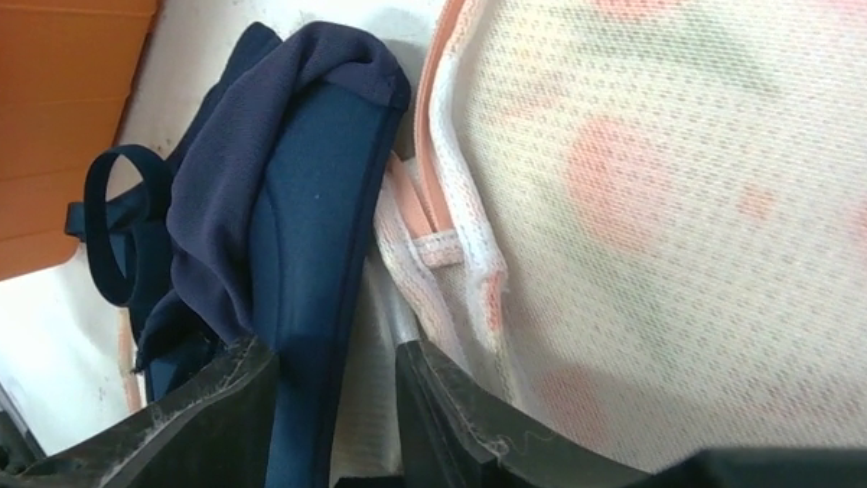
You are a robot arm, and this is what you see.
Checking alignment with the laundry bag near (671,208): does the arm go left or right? right
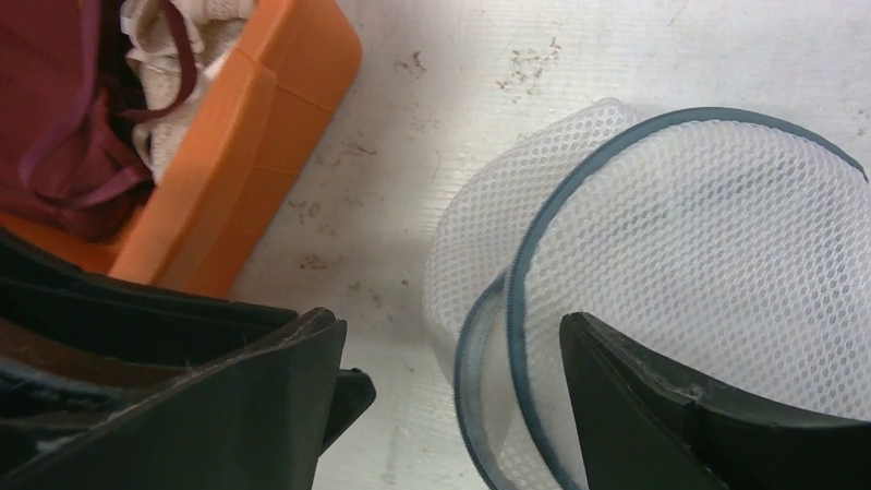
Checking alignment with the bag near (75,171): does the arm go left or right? left
